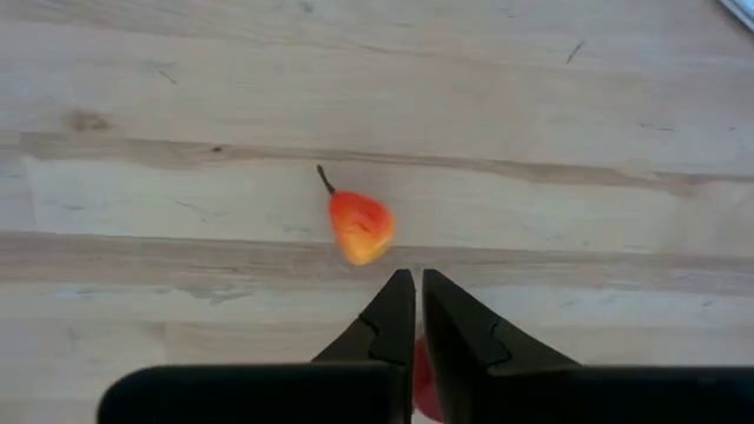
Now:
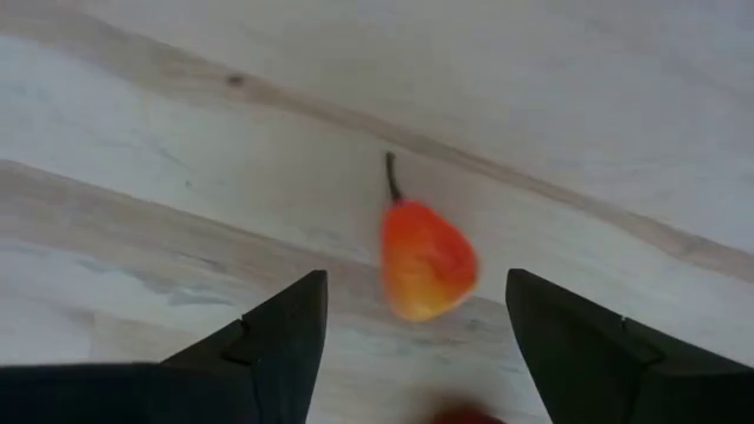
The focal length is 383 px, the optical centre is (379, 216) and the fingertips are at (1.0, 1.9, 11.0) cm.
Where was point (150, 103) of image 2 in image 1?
[168, 176]
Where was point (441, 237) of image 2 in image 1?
[363, 206]
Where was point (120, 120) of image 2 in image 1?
[154, 191]
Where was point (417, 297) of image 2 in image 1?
[357, 246]
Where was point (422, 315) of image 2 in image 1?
[363, 256]
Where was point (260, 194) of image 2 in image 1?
[251, 214]
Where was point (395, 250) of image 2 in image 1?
[338, 223]
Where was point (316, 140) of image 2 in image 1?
[276, 171]
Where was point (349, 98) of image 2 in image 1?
[288, 140]
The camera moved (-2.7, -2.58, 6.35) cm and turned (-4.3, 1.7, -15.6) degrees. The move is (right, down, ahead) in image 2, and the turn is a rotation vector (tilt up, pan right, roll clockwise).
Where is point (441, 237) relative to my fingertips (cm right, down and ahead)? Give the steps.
Same point in image 1: (363, 206)
Lens distortion: small
Corrected for the turn = (363, 206) rotated by (4.3, -1.7, 15.6) degrees = (359, 172)
Disparity in x = 359 - 441 = -82 px
Pixels from centre = 359 - 379 = -20 px
Depth = (focal length * move right - pixels from centre * move ahead) / disparity = (383 * (-2.7) - (-20) * 6.35) / (-82) = (-1034.1 - (-127)) / (-82) = -907.1 / (-82) = 11.1 cm
Right of the camera = (x - centre x) * depth / focal length = (441 - 379) * 11.1 / 383 = 1.8 cm
Down from the camera = (y - centre y) * depth / focal length = (237 - 216) * 11.1 / 383 = 0.6 cm
From the fingertips = (right, down, depth) - fingertips = (1.8, 0.6, 11.1) - (1.0, 1.9, 11.0) = (0.8, -1.3, 0.1) cm
Would the fingertips close on that exact spot? maybe
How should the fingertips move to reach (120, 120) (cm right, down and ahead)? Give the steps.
Same point in image 1: (154, 191)
Lens distortion: small
Corrected for the turn = (154, 191) rotated by (4.3, -1.7, 15.6) degrees = (155, 98)
Disparity in x = 155 - 120 = 35 px
Pixels from centre = 155 - 379 = -224 px
Depth = (focal length * move right - pixels from centre * move ahead) / disparity = (383 * (-2.7) - (-224) * 6.35) / 35 = (-1034.1 - (-1422.4)) / 35 = 388.3 / 35 = 11.1 cm
Right of the camera = (x - centre x) * depth / focal length = (120 - 379) * 11.1 / 383 = -7.5 cm
Down from the camera = (y - centre y) * depth / focal length = (120 - 216) * 11.1 / 383 = -2.8 cm
From the fingertips = (right, down, depth) - fingertips = (-7.5, -2.8, 11.1) - (1.0, 1.9, 11.0) = (-8.5, -4.7, 0.1) cm
Would the fingertips close on that exact spot? no
